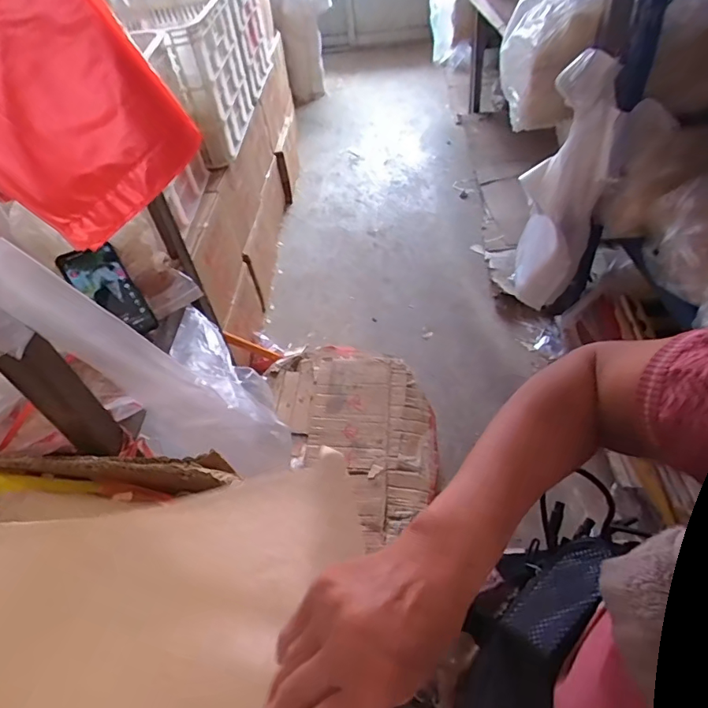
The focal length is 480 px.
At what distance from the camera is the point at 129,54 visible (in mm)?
244

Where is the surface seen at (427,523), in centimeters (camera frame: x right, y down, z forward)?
(4.4, 10.1, 28.6)

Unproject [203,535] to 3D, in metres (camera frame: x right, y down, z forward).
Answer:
(-0.121, 0.146, 0.387)

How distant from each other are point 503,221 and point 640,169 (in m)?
0.62

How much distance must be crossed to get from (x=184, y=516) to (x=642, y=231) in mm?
891

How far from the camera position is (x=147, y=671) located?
1.076 ft

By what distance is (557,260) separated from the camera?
1009 millimetres

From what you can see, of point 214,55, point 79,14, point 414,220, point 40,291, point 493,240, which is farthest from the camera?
point 414,220

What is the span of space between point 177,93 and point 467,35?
1.35 m

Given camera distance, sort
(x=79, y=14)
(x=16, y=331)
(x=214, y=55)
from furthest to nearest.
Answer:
1. (x=214, y=55)
2. (x=16, y=331)
3. (x=79, y=14)

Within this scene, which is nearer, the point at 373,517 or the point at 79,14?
the point at 79,14

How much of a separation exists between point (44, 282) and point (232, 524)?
238 millimetres

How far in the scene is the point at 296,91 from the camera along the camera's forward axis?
94.06 inches

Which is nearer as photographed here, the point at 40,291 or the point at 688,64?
the point at 40,291

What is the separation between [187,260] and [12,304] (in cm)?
40.5

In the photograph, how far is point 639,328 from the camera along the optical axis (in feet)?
2.94

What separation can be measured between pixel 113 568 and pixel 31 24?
1.167 ft

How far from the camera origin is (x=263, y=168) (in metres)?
1.60

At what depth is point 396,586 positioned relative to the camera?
0.836 feet

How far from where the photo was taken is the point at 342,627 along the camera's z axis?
9.00 inches

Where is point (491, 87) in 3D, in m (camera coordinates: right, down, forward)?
(0.644, -1.246, 2.253)

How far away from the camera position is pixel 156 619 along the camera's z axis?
0.35 m

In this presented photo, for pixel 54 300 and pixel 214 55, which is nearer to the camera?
pixel 54 300
